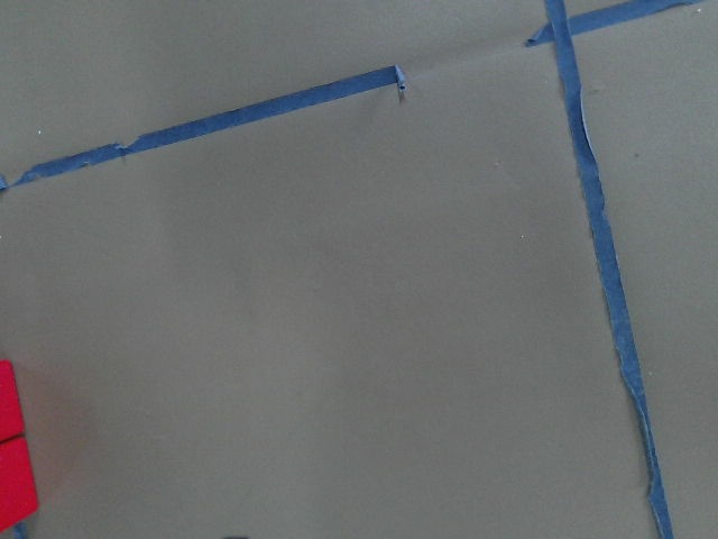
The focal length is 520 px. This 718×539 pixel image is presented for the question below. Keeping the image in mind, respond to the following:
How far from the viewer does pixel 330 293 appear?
1.016ft

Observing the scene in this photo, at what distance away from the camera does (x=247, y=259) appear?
319 mm

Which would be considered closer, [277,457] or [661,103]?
[661,103]

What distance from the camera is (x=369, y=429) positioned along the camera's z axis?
306 millimetres

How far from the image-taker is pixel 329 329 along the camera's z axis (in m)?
0.310

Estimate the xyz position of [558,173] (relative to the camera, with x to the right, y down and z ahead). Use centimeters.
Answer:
(10.9, -5.2, 28.6)

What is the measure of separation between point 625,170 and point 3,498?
417mm

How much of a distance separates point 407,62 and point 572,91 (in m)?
0.093

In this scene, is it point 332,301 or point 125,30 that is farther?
point 125,30

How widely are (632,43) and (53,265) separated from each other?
1.229 feet

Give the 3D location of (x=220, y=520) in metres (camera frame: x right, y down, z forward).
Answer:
(-0.087, 0.158, 0.324)

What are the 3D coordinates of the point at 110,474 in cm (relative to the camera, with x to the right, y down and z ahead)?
(-16.2, 13.4, 33.7)

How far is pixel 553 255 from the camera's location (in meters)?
0.287

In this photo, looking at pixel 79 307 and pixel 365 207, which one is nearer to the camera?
pixel 365 207

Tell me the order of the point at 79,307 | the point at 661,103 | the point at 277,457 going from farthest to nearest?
the point at 79,307
the point at 277,457
the point at 661,103

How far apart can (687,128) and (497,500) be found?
0.227 metres

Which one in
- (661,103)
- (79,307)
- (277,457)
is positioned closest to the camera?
(661,103)

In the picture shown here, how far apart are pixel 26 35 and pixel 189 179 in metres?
0.154

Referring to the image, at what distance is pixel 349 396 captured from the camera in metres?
0.308

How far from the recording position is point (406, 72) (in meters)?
0.300

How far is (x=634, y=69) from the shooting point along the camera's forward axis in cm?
27.9

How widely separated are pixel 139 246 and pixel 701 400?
33.8cm

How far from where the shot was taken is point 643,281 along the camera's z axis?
27.9 centimetres
